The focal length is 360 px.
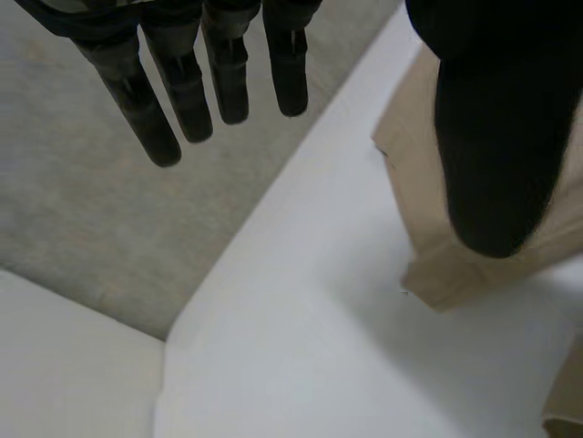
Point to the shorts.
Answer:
[455,268]

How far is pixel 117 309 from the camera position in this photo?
0.649m

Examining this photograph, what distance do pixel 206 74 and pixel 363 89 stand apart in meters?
0.261

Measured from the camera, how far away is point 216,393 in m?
0.426

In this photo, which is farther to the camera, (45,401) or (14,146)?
(14,146)

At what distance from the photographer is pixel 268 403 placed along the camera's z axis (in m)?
0.343

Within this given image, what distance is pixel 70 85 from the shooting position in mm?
539

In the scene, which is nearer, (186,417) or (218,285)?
(186,417)

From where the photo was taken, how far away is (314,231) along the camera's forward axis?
0.464m

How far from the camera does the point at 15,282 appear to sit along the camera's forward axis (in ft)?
1.873

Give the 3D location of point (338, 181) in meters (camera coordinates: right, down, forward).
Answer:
(0.063, -0.056, 0.493)

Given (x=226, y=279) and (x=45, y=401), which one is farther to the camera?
(x=226, y=279)

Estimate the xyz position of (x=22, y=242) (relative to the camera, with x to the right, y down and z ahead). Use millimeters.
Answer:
(-439, 33, 576)

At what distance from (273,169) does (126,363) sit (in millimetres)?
407

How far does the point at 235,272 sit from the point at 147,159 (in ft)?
0.791

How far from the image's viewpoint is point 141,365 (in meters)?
0.575

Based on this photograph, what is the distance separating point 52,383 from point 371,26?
2.456 ft

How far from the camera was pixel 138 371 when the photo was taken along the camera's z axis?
56.0cm
